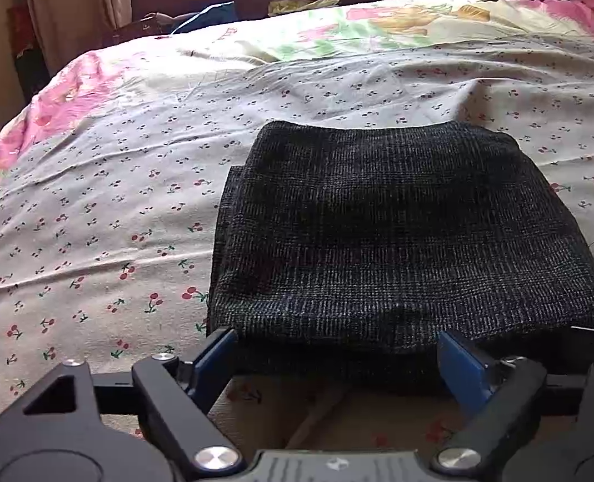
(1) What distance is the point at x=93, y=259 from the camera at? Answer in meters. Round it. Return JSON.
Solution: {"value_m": 0.31}
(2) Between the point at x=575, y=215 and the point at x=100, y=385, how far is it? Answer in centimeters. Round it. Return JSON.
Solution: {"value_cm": 30}
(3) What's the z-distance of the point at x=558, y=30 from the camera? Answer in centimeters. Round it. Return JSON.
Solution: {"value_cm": 61}
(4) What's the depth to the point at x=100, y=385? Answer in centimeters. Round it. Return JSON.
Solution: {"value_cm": 9}
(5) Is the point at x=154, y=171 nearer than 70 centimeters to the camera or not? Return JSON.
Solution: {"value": true}
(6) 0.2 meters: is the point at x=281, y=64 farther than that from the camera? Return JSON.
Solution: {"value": true}
